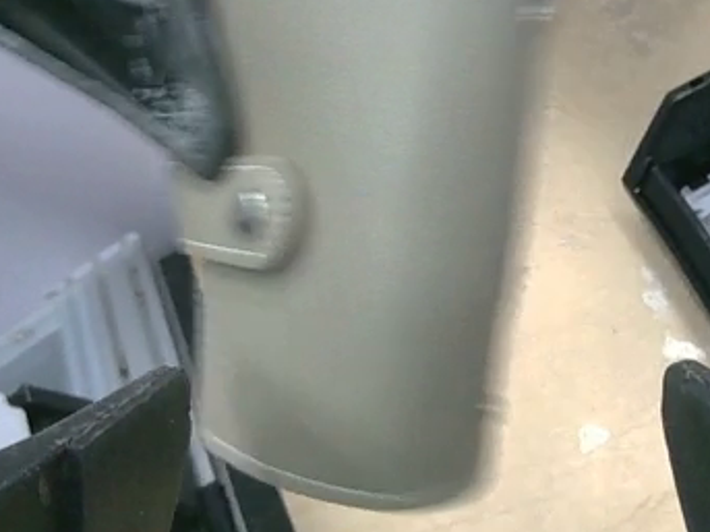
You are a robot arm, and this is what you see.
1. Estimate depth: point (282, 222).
14.5 centimetres
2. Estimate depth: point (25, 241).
68.0 centimetres
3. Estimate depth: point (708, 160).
47.0 centimetres
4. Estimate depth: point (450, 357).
13.9 centimetres
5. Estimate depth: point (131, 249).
69.7 centimetres
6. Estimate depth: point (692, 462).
12.7 centimetres
